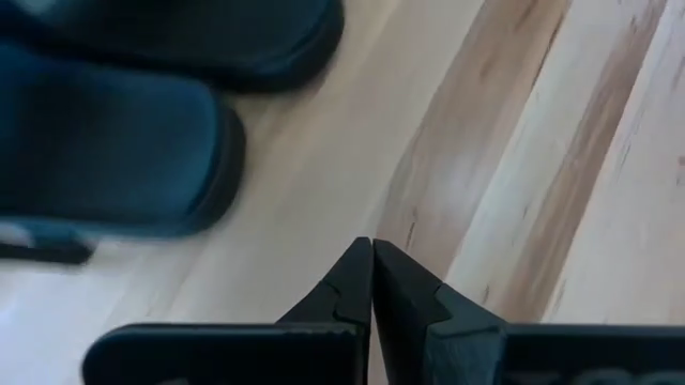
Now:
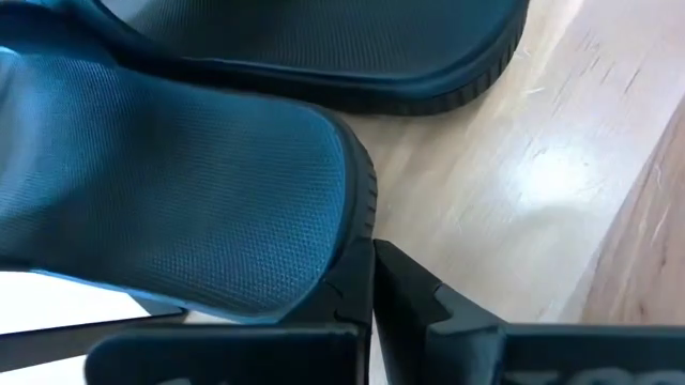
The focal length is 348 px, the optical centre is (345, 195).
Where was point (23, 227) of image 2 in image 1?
out of view
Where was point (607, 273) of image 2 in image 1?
[397, 194]
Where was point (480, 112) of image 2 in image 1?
[321, 89]
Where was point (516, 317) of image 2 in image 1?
[340, 227]
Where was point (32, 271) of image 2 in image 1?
out of view
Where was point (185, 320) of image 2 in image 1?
[87, 256]
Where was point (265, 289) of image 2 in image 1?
[151, 211]
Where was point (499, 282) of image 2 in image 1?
[330, 206]
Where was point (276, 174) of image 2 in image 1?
[162, 130]
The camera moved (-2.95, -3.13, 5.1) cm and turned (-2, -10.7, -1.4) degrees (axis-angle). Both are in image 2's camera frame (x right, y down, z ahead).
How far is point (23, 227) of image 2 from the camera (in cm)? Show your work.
In image 1: out of view, so can't triangulate
Depth by eye ≈ 14.4 cm
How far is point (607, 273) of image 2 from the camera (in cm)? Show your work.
In image 1: (397, 194)
Lens distortion: small
Corrected for the turn = (397, 194) rotated by (2, 10.7, 1.4) degrees = (466, 184)
Shift in x = 466 − 607 = -141 px
Pixels from centre = 466 − 345 = 121 px
Depth = (focal length × move right − pixels from centre × move ahead) / shift = (348 × (-2.95) − 121 × 5.1) / (-141) = (-1026.6 − 617.1) / (-141) = -1643.7 / (-141) = 11.7 cm
